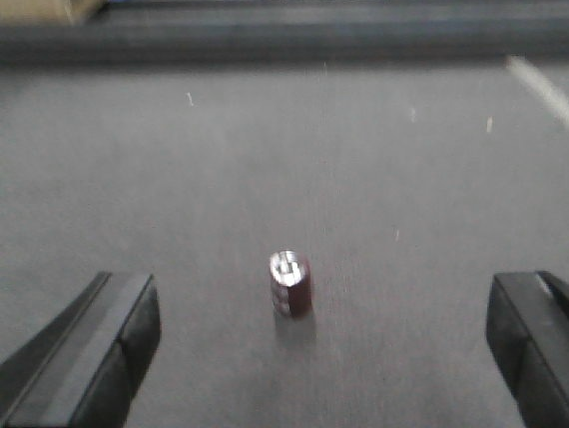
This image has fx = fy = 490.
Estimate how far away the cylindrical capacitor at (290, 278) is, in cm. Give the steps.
Actual size ≈ 4.9 cm
Edges: (288, 251), (293, 316)
Size in pixels = sqrt((293 - 288)^2 + (316 - 251)^2) = 65 px
Depth = focal length * actual size / size in pixels = 490 * 4.9 / 65 = 36.9 cm
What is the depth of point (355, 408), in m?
0.32
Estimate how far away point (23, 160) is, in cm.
55.5
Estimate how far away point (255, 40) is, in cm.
74.5
